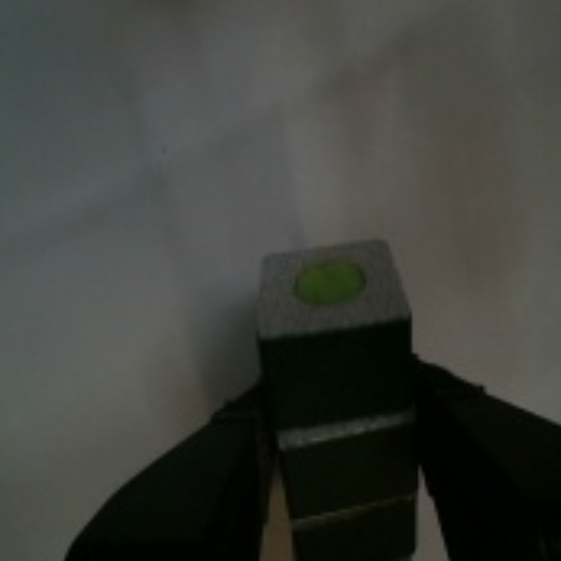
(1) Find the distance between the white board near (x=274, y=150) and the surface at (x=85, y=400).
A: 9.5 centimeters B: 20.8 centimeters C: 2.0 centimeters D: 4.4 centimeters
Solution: A: 9.5 centimeters
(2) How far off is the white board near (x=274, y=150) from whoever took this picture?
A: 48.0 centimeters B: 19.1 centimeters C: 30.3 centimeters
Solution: B: 19.1 centimeters
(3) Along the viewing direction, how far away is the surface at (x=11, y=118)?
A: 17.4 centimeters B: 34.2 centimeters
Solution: A: 17.4 centimeters
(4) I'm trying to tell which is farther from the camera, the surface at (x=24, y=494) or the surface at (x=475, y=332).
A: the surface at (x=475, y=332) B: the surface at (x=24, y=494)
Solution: A: the surface at (x=475, y=332)
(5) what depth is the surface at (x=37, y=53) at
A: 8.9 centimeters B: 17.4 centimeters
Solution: B: 17.4 centimeters
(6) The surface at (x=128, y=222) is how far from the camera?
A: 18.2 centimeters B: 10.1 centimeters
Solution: A: 18.2 centimeters
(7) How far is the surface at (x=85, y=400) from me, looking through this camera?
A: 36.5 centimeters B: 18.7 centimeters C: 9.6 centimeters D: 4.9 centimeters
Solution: B: 18.7 centimeters
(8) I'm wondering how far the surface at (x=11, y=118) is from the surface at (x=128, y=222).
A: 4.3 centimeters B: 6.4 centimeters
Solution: A: 4.3 centimeters
